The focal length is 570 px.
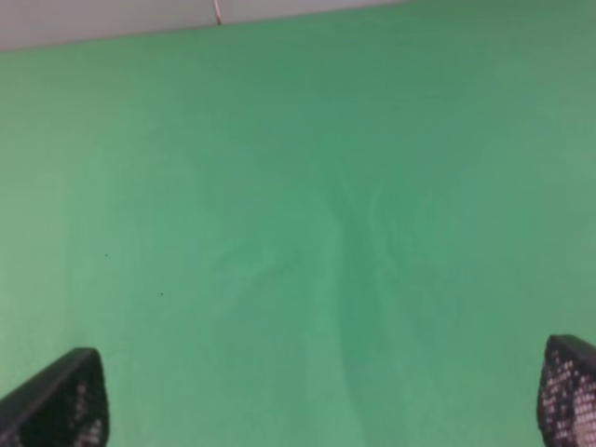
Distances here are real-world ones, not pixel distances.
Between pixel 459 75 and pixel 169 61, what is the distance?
0.992 ft

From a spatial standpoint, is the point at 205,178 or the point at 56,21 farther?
the point at 56,21

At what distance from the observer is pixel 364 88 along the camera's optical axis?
56.4 cm

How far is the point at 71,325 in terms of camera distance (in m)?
0.410

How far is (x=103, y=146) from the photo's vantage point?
53.1 cm

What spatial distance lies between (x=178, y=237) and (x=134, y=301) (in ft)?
0.208

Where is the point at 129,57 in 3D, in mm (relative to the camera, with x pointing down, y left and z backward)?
(-182, 185, -622)

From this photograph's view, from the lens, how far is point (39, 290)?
1.416 feet

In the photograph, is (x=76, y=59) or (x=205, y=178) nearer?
(x=205, y=178)

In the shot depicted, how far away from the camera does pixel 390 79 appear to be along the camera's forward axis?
0.570 metres

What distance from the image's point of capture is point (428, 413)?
35.4 cm

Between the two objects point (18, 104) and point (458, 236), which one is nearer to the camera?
point (458, 236)

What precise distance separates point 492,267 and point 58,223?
347 mm

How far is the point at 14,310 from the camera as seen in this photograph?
0.421m

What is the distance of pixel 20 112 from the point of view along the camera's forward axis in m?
0.571

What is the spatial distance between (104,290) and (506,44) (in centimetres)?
46.2

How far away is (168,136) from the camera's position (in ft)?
1.757

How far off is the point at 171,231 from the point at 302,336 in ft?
0.476

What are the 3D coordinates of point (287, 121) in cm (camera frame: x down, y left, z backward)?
(-9.8, 1.2, -54.0)

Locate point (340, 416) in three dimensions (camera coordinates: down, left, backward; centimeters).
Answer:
(12.0, -2.5, -35.6)

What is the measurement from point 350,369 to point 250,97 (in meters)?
0.304
